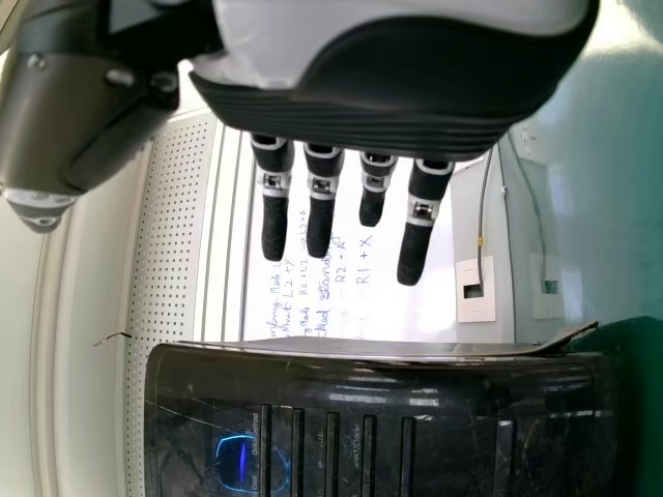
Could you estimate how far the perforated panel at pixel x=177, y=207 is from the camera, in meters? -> 1.046 m
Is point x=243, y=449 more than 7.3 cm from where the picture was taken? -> yes
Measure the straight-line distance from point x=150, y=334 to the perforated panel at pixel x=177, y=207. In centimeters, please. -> 37.3 cm
